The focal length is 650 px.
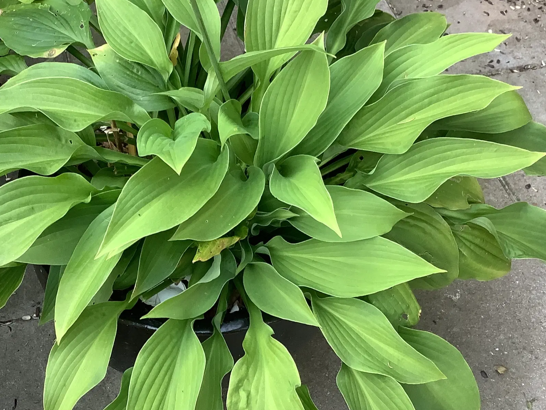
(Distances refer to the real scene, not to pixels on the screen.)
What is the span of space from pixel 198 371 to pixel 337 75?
1.62 ft

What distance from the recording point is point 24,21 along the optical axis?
1.17 metres

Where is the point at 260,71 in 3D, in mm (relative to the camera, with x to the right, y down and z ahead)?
(-21, -218, 1063)

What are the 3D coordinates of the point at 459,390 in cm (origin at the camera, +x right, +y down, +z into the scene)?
(29, 29, 103)

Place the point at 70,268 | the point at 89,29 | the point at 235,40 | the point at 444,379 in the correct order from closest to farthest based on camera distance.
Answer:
the point at 70,268 < the point at 444,379 < the point at 89,29 < the point at 235,40

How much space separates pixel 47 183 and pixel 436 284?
24.5 inches

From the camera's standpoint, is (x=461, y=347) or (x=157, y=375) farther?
(x=461, y=347)

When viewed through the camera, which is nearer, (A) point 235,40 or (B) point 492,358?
(B) point 492,358

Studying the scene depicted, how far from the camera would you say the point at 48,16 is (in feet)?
3.87

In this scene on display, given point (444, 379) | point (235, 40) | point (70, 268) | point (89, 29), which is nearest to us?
point (70, 268)

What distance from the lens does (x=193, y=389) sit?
865mm

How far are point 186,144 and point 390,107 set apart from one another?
0.34 m

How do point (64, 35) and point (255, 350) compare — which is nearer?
point (255, 350)

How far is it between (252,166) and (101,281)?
284mm

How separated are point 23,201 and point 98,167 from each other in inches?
10.3

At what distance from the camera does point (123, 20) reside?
102 cm

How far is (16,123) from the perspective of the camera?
943 millimetres

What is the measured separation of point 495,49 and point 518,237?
3.07ft

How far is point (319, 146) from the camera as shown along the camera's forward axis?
3.34 ft

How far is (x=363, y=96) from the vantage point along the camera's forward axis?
3.25ft

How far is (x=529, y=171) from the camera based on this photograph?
1.14 m

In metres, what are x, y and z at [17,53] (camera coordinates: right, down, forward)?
(-0.49, -0.29, 1.20)

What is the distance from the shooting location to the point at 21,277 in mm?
1007
